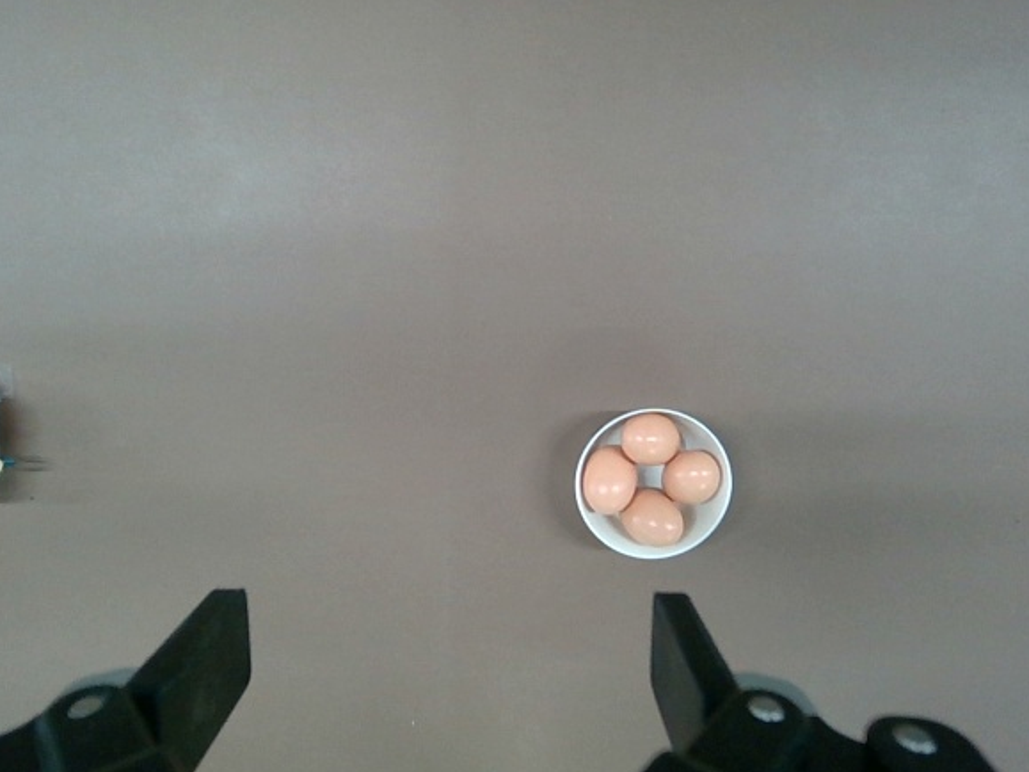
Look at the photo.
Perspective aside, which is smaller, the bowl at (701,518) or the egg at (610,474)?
The egg.
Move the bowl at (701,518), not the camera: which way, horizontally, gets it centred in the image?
Left.
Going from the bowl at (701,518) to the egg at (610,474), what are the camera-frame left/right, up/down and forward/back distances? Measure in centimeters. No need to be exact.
7 cm to the left, 4 cm up and 1 cm back.
